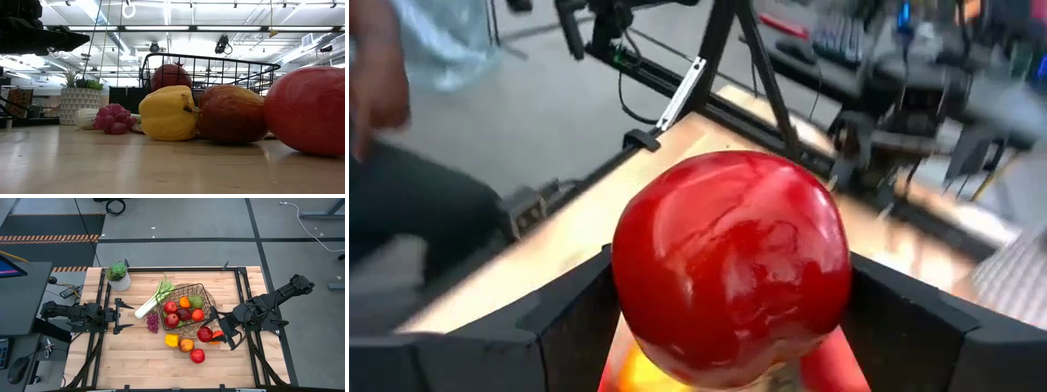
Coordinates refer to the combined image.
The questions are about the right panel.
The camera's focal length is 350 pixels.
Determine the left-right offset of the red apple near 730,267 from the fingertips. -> Left by 3 millimeters.
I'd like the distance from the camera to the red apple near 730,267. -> Approx. 73 millimeters.
